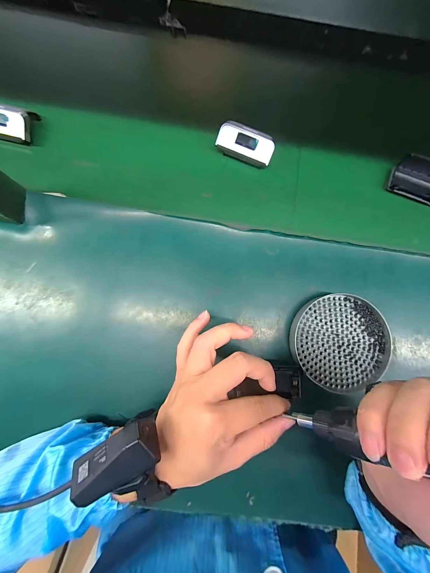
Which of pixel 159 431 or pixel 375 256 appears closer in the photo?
pixel 159 431

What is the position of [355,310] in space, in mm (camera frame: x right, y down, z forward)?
(173, 29, 290)

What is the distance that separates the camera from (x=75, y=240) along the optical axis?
29.3 cm

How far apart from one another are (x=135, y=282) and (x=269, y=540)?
331 mm

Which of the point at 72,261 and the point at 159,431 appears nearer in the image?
the point at 159,431

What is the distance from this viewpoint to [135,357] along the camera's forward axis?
0.958 feet

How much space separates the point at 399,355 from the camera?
0.30m

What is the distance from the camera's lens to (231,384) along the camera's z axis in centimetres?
20.4

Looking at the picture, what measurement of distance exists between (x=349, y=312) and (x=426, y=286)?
0.12 meters

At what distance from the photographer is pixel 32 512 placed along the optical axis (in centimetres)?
19.9

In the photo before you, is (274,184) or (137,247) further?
(274,184)

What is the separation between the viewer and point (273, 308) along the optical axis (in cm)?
29.9

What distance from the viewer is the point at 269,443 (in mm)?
209

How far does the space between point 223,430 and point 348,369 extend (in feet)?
0.60

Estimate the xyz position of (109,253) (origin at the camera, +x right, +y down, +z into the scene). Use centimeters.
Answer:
(-13.1, -4.0, 29.3)

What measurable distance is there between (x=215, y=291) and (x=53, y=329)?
203 mm

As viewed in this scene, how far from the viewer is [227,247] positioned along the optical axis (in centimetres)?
30.1

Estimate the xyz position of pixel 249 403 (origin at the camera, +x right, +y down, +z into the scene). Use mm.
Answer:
(29, 99, 200)

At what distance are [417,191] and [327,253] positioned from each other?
0.549 feet

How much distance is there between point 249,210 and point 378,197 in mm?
189

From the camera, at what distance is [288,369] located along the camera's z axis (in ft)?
0.93
